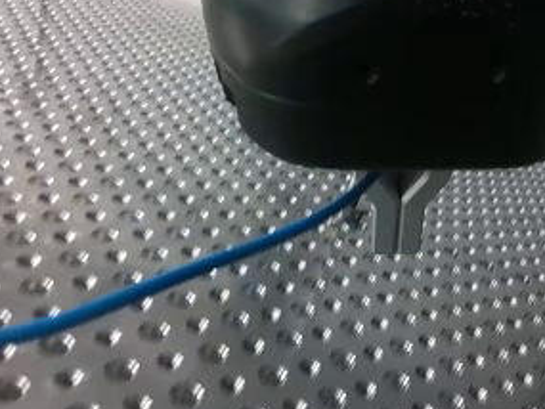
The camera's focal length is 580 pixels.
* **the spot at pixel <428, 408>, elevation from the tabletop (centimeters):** 0.0
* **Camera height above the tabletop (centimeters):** 12.6
